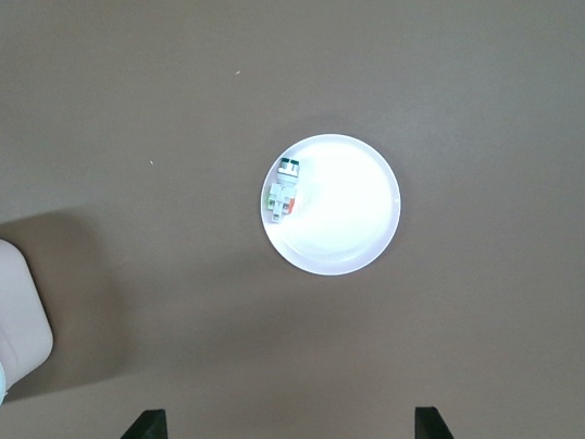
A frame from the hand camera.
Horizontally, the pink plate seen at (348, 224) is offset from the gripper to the right.
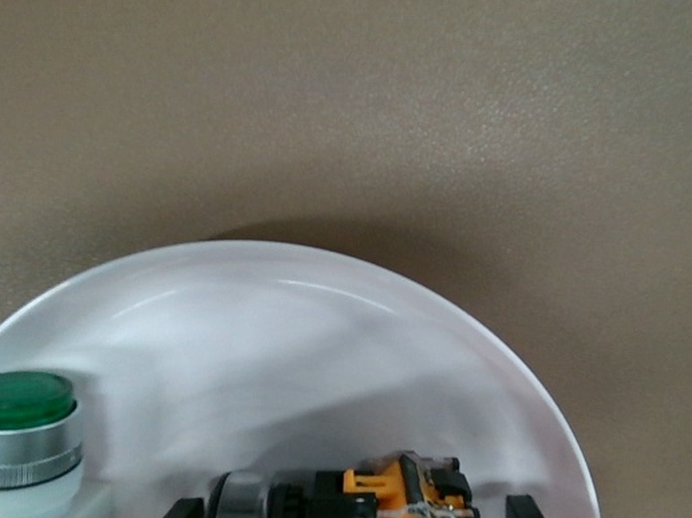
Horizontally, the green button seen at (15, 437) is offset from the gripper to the left.
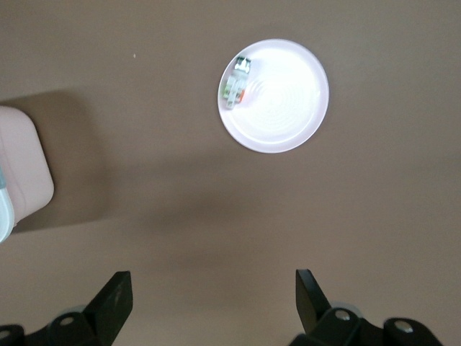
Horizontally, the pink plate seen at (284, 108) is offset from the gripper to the right.
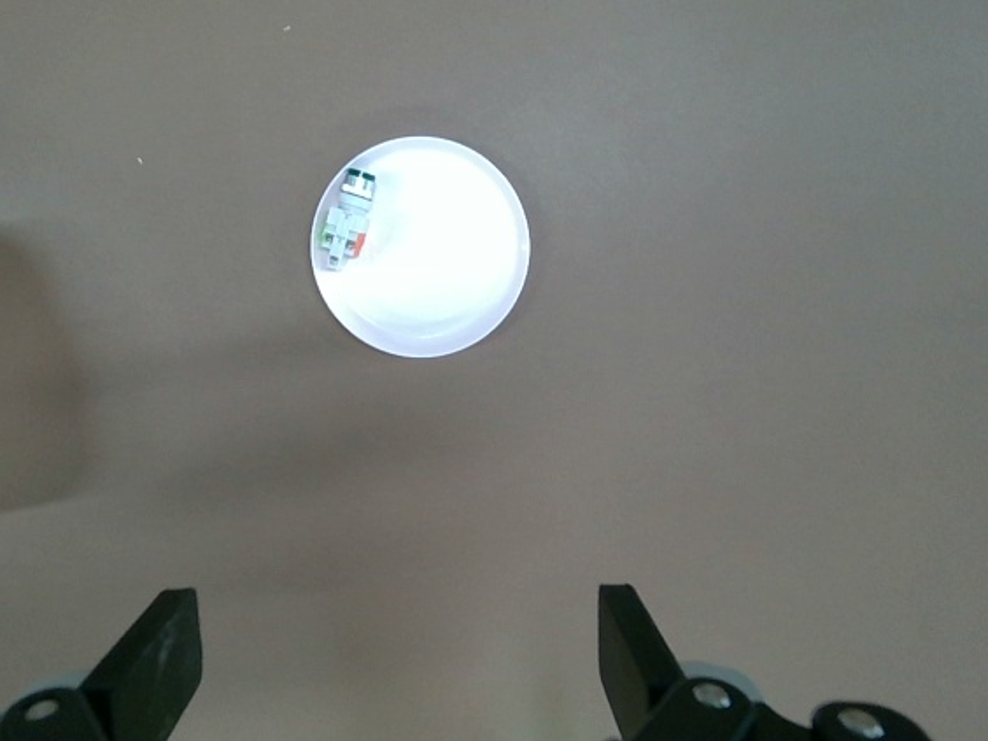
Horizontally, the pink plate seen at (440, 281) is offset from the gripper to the right.
